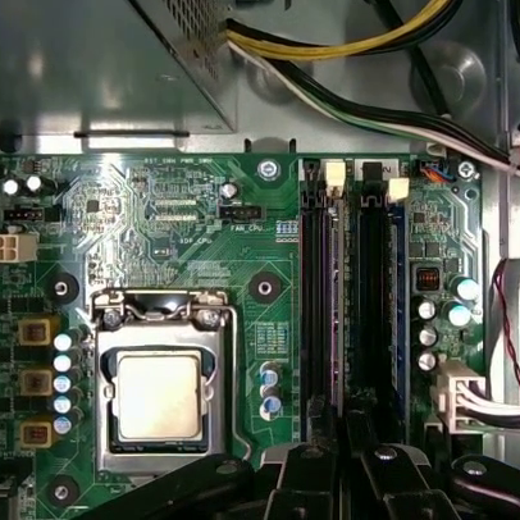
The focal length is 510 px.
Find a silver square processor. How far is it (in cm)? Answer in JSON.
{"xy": [156, 404], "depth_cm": 18.1}
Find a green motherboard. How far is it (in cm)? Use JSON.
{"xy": [40, 263], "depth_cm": 18.7}
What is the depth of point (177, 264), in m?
0.19
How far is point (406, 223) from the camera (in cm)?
17.0
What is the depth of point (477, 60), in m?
0.20
